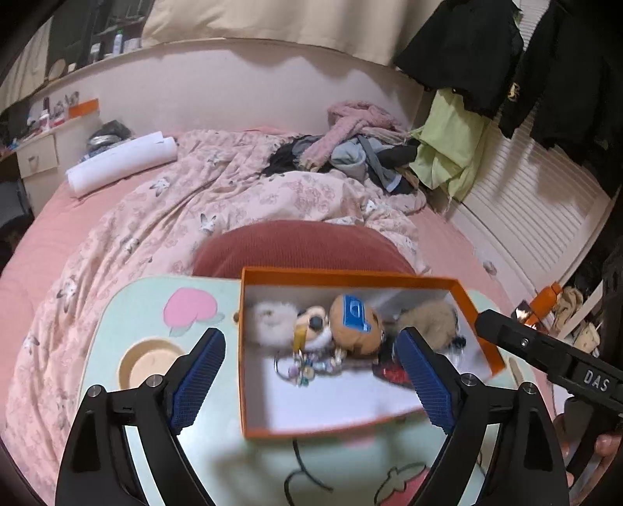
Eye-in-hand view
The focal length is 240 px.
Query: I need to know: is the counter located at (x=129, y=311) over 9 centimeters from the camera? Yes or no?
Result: yes
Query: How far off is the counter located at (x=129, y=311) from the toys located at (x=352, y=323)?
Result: around 22.4 centimeters
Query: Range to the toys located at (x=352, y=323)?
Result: around 18.5 centimeters
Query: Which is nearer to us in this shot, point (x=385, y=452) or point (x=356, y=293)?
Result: point (x=385, y=452)
